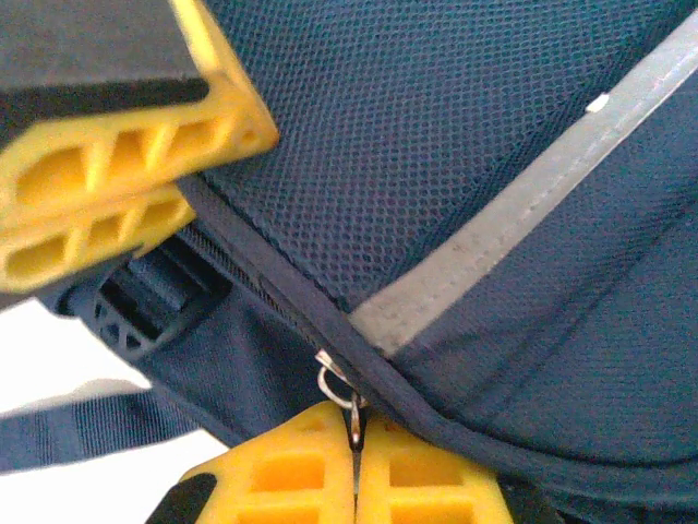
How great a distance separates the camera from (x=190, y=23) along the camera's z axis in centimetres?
6.5

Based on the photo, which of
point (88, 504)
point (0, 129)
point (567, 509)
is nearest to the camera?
point (0, 129)

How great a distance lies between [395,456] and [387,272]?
3.4 centimetres

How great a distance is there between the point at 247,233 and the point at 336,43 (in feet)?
0.163

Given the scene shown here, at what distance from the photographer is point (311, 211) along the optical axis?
88 millimetres

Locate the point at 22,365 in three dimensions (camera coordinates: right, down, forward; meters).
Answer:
(-0.149, 0.045, 0.194)

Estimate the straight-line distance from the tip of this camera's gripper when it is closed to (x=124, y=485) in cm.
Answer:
13.6

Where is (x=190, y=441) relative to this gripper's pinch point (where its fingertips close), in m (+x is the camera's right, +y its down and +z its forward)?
(-0.066, 0.036, 0.081)

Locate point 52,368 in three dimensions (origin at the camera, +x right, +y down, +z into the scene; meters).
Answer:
(-0.133, 0.046, 0.191)

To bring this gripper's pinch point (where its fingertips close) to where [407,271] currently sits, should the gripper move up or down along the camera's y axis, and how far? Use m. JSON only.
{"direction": "up", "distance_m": 0.034}

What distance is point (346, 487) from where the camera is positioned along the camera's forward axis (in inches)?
2.40

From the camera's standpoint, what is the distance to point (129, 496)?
0.174m

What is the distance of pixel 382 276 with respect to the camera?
0.278ft

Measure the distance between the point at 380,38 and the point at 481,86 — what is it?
26 mm

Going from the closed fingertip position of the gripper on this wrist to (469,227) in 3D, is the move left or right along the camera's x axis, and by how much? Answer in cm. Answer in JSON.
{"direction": "right", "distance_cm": 2.4}

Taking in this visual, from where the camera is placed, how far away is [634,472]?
80 millimetres

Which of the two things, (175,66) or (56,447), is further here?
(56,447)

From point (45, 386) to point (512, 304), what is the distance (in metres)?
0.204

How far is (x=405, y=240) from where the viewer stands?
86 millimetres

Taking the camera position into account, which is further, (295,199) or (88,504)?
(88,504)

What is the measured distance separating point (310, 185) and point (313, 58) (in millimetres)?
31

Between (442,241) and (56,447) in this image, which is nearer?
(442,241)

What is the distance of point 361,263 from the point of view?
0.085 m

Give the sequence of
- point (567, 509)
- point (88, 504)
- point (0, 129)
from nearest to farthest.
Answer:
point (0, 129)
point (567, 509)
point (88, 504)

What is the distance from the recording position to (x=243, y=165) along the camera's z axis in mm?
89

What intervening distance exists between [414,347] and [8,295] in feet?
0.224

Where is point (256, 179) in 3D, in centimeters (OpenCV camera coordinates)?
(-1.9, -1.8, 8.8)
